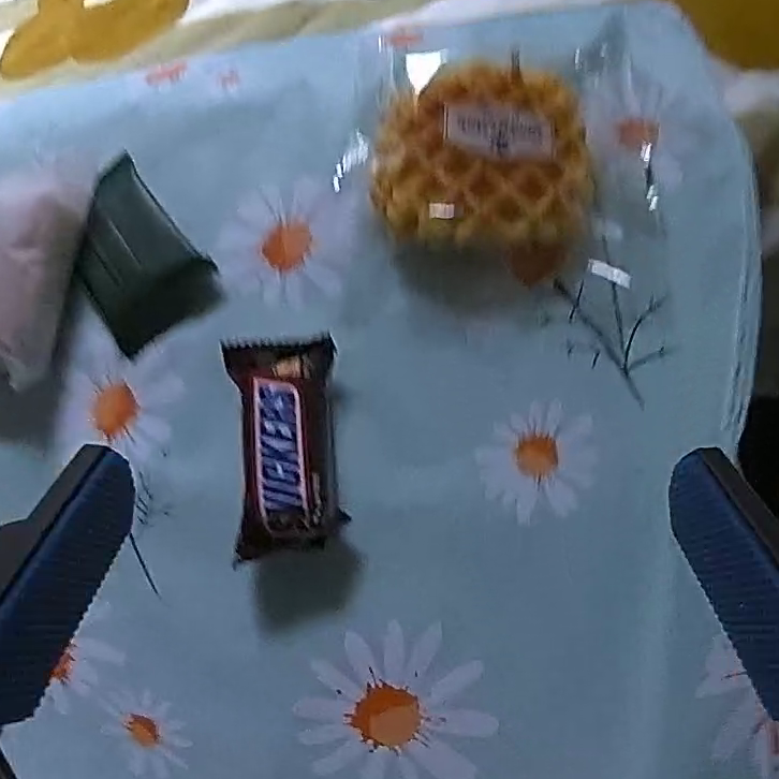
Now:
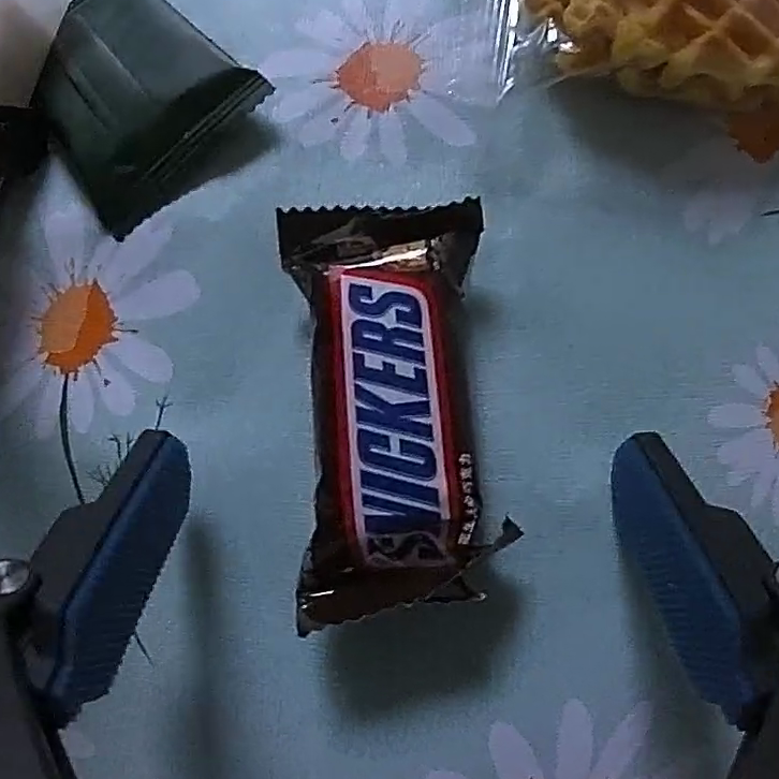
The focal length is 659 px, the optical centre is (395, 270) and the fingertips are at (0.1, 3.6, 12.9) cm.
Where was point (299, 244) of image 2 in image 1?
[235, 361]
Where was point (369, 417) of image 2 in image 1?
[267, 456]
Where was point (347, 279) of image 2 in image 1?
[257, 382]
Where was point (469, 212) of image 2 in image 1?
[326, 344]
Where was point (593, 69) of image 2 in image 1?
[410, 239]
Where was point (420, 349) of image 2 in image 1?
[294, 420]
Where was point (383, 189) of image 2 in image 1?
[286, 323]
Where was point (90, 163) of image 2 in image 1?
[111, 311]
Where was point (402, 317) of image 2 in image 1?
[286, 402]
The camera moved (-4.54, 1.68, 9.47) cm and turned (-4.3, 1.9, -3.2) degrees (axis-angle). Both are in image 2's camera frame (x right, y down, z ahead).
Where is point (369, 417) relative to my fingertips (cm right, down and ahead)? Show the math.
Same point in image 1: (267, 456)
Lens distortion: too large to triangulate
Depth by eye: about 10.6 cm
Right of the camera = (x - centre x) * depth / focal length = (369 - 395) * 10.6 / 659 = -0.4 cm
Down from the camera = (y - centre y) * depth / focal length = (417 - 270) * 10.6 / 659 = 2.4 cm
Offset = (right, down, depth) - fingertips = (-0.4, 2.4, 10.6) - (0.1, 3.6, 12.9) = (-0.5, -1.2, -2.3) cm
Between the fingers? maybe
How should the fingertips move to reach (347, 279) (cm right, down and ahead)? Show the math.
Same point in image 1: (257, 382)
Lens distortion: small
Corrected for the turn = (257, 382) rotated by (4.3, -1.9, 3.2) degrees = (231, 324)
Disparity in x = 231 - 347 = -116 px
Pixels from centre = 231 - 395 = -164 px
Depth = (focal length * move right - pixels from centre * move ahead) / disparity = (659 * (-4.54) - (-164) * 9.47) / (-116) = (-2991.86 - (-1553.08)) / (-116) = -1438.78 / (-116) = 12.4 cm
Right of the camera = (x - centre x) * depth / focal length = (347 - 395) * 12.4 / 659 = -0.9 cm
Down from the camera = (y - centre y) * depth / focal length = (279 - 270) * 12.4 / 659 = 0.2 cm
Offset = (right, down, depth) - fingertips = (-0.9, 0.2, 12.4) - (0.1, 3.6, 12.9) = (-1.0, -3.4, -0.5) cm
Between the fingers? no
